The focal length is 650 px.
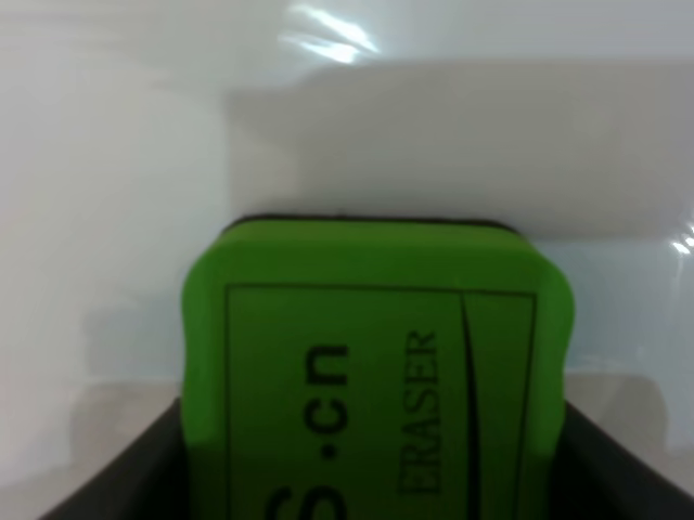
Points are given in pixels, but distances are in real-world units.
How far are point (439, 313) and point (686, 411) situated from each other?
7.0 cm

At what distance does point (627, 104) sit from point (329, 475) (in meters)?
0.08

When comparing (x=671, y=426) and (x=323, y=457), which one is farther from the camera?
(x=671, y=426)

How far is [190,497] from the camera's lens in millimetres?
101

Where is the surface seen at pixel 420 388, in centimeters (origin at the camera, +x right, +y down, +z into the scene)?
(1.1, 1.8, 9.6)

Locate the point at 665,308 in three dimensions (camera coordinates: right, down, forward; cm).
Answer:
(6.1, 0.8, 12.5)

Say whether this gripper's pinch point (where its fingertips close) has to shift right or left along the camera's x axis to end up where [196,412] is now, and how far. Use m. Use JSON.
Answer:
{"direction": "left", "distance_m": 0.027}

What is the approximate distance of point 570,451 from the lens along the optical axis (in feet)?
0.31

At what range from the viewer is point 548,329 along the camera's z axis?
0.310 ft

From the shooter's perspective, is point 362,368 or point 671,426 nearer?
point 362,368

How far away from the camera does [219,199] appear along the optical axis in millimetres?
115

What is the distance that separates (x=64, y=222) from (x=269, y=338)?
47 mm

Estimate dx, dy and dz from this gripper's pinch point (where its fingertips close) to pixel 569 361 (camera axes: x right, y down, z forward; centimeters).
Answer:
(3.9, -1.2, 0.8)

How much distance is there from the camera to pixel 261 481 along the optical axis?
9.9cm

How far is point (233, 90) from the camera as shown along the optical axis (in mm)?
110

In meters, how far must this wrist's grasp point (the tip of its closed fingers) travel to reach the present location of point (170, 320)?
0.04

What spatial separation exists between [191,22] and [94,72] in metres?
0.02

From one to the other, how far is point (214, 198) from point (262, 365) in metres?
0.04

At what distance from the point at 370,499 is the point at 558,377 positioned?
34 millimetres

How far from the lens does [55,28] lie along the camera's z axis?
0.11 m

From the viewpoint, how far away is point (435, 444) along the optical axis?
0.10 m

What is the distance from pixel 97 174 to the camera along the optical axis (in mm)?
113

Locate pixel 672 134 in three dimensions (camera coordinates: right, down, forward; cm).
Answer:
(5.7, -2.3, 11.5)

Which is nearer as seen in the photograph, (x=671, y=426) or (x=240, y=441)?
(x=240, y=441)
